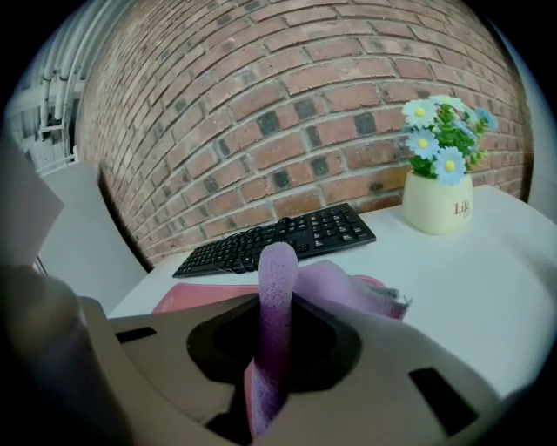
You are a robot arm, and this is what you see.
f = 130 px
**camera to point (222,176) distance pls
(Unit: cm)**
29.4 cm

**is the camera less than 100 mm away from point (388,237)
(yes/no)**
no

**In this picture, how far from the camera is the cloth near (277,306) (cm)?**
8.8 cm

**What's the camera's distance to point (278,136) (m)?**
0.231 m

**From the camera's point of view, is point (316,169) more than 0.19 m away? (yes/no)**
yes

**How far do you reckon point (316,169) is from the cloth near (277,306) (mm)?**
252 mm

